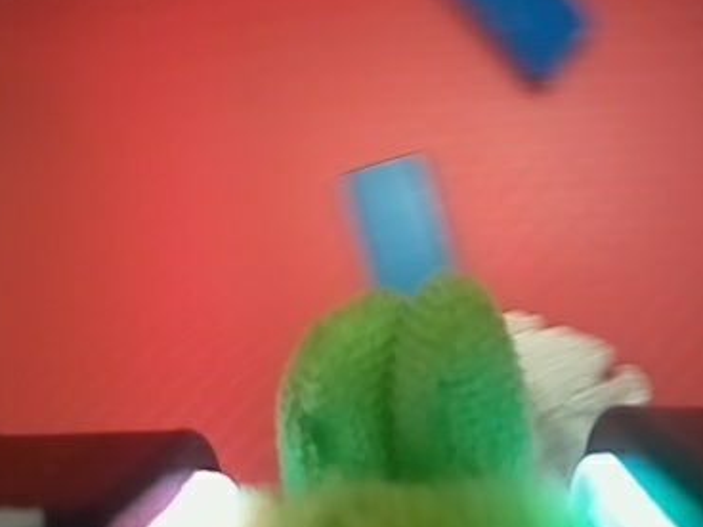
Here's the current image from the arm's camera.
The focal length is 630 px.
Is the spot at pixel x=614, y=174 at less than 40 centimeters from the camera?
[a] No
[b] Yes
[b] Yes
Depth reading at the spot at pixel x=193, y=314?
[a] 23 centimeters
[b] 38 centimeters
[a] 23 centimeters
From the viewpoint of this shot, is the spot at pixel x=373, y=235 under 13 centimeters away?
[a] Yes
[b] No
[b] No
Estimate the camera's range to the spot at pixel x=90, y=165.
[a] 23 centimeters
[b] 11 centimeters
[a] 23 centimeters
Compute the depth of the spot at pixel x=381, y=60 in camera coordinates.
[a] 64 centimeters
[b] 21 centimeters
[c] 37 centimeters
[b] 21 centimeters
